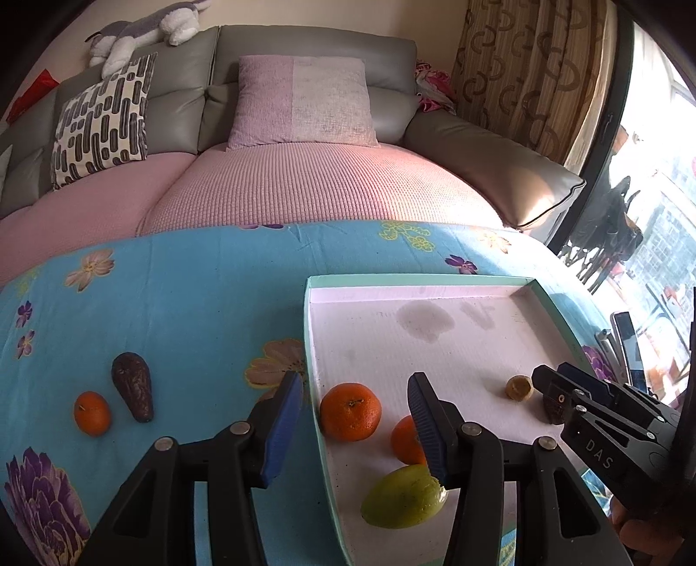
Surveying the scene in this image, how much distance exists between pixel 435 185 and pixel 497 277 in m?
0.318

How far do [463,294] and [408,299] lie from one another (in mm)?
70

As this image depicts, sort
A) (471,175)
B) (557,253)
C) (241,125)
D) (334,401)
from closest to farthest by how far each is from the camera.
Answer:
(334,401)
(241,125)
(471,175)
(557,253)

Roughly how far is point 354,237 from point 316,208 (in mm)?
103

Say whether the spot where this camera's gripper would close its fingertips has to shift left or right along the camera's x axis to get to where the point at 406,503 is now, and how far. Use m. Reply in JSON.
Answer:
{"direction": "right", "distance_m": 0.029}

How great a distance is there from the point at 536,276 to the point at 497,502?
41.8 cm

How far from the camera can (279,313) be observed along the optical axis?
0.235 m

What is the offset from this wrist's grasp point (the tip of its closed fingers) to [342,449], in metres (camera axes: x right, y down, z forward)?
(-0.007, 0.061, 0.031)

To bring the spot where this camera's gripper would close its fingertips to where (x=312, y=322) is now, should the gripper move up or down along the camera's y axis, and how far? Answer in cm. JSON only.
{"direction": "up", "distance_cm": 2.1}

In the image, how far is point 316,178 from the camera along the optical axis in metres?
0.436

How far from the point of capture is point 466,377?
21.5cm

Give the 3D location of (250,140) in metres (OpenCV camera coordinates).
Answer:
(-0.256, -0.420, 0.542)

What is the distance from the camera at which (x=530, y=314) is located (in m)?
0.290

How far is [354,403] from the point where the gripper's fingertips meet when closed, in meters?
0.033

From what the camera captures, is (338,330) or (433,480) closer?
(433,480)

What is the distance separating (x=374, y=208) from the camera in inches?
16.65

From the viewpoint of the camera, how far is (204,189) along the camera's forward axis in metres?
0.380

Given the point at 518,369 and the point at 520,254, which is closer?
the point at 518,369

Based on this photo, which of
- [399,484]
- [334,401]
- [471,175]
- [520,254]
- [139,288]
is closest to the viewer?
[399,484]

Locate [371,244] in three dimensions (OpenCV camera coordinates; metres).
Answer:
(0.024, -0.077, 0.324)

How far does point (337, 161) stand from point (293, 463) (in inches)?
21.13

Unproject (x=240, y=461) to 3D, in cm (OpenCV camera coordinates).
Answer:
(-3.1, 4.3, 6.0)

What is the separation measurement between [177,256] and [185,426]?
0.643ft

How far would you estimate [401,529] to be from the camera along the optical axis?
0.415 ft

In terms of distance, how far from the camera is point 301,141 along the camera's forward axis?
0.589 metres

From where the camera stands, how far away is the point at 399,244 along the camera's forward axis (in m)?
0.335

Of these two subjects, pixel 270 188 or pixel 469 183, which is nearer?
pixel 270 188
